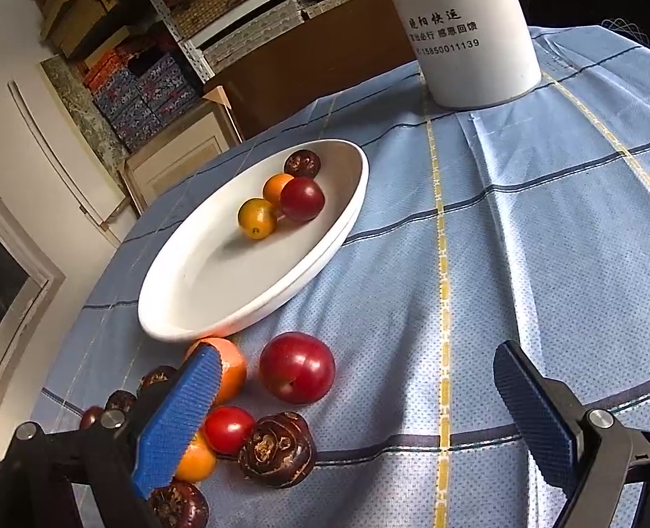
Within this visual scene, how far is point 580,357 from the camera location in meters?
0.126

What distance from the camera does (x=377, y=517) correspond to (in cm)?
12.3

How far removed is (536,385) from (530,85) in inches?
13.84

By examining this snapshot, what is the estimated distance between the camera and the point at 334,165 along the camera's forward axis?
1.117ft

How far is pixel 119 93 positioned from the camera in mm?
1276

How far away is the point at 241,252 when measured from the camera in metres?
0.343

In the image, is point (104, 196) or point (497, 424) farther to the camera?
point (104, 196)

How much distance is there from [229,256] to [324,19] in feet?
3.224

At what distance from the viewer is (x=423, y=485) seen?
0.415ft

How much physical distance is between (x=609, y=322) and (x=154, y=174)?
1.553 metres

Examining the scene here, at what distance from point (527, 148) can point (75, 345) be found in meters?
0.632

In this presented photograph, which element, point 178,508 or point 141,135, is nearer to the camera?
point 178,508

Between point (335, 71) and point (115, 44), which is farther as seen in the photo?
point (115, 44)

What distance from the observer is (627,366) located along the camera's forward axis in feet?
0.355

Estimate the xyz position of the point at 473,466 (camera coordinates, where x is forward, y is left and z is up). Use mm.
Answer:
(123, -60, -87)

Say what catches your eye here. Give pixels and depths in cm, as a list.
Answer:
- dark fruit (302, 164): 35.6 cm
- tablecloth (616, 258): 14.3 cm
- red tomato (226, 429): 17.6 cm
- orange fruit (276, 186): 33.0 cm
- yellow tomato (256, 218): 31.5 cm
- white oval plate (196, 298): 32.3 cm

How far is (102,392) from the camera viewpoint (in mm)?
316

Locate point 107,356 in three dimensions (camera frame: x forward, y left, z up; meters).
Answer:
(0.364, 0.268, -0.114)
